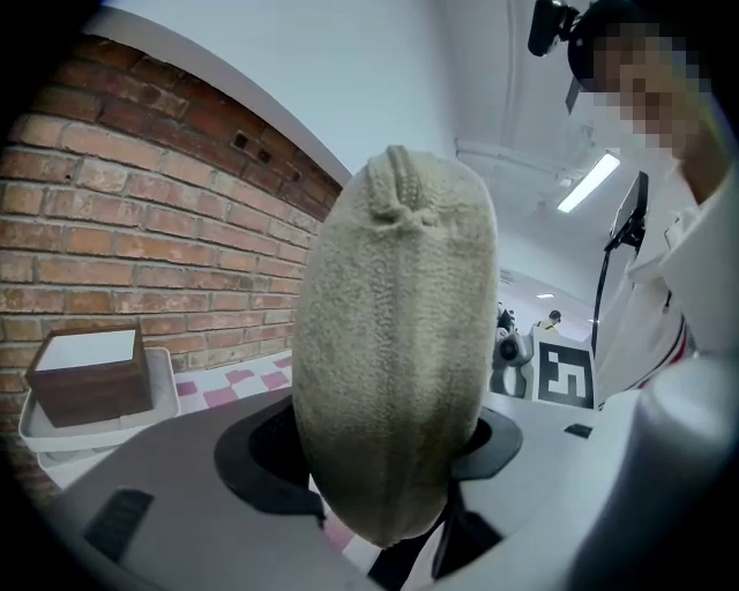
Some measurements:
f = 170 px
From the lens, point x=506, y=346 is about 12 centimetres away.
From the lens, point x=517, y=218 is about 205 centimetres away.
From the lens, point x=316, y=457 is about 6 centimetres away.
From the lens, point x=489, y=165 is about 147 centimetres away.
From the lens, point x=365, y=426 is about 6 centimetres away.
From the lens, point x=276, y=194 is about 42 centimetres away.
